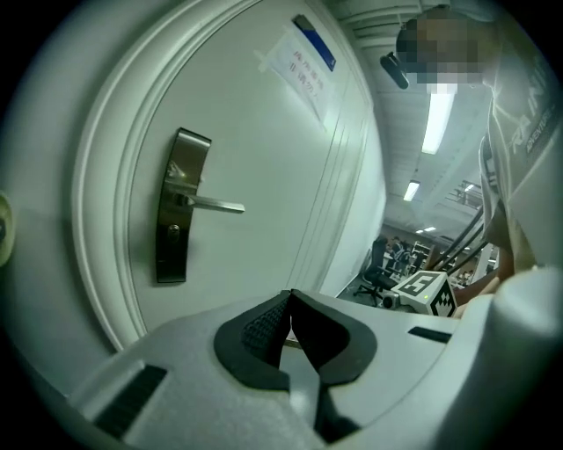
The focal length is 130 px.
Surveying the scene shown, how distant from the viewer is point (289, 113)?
33.5 centimetres

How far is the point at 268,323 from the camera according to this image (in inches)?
2.83

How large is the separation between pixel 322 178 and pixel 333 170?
10.8 centimetres

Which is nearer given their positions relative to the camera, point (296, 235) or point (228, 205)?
point (228, 205)

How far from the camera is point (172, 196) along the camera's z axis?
20.9cm

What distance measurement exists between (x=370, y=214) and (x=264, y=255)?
1719mm

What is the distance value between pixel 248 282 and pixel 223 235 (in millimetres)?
207

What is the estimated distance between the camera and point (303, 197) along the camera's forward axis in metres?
0.499

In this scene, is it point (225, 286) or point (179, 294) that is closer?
point (179, 294)

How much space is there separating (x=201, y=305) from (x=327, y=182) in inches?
26.88

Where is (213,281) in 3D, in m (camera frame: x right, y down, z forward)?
(-0.200, 0.161, 0.333)

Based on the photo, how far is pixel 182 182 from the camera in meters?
0.215

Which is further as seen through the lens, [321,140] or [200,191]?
[321,140]

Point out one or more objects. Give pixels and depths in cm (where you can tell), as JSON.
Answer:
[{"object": "white door", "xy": [255, 132], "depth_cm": 29.2}, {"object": "metal lock plate", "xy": [174, 255], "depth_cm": 23.9}, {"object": "paper notice", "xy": [299, 70]}]

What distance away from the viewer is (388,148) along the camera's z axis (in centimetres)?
156.2

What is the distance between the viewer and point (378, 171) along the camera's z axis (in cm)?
133.8

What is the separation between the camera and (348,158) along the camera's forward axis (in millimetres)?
679

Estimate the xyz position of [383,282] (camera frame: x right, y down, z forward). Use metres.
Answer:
(1.510, 0.885, 1.666)
